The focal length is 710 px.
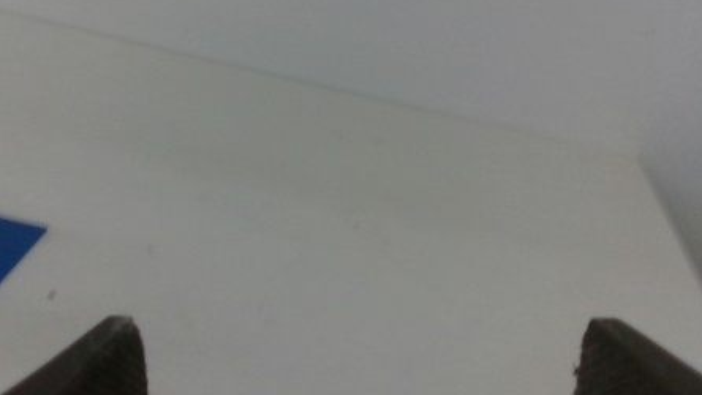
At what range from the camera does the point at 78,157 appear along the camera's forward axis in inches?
18.00

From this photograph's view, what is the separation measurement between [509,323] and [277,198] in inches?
6.48

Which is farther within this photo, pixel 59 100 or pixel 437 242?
pixel 59 100

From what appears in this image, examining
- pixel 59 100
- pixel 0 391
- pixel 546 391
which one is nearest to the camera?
pixel 0 391

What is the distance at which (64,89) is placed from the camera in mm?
528

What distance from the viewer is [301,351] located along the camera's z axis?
35.5 centimetres

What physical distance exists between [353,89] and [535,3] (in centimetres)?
17.0

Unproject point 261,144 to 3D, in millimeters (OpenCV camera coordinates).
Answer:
(-66, -39, 523)

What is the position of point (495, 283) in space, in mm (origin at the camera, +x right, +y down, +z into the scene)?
(88, 52, 440)

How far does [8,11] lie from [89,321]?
402mm

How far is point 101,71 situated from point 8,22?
0.11m

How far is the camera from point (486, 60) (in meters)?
0.62

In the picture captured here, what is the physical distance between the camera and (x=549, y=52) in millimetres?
612

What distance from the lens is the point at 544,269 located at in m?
0.47

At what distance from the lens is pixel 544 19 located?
0.60 metres

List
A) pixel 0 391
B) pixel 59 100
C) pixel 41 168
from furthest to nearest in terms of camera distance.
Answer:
pixel 59 100
pixel 41 168
pixel 0 391

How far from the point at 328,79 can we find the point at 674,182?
32.7 cm

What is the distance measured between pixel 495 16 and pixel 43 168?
0.38m

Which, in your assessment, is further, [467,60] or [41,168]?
[467,60]

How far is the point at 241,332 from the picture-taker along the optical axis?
35.5 centimetres

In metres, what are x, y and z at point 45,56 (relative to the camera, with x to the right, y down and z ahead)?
(-0.246, -0.114, 0.566)

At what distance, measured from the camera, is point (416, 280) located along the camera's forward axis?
424mm

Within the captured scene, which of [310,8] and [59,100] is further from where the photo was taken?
[310,8]
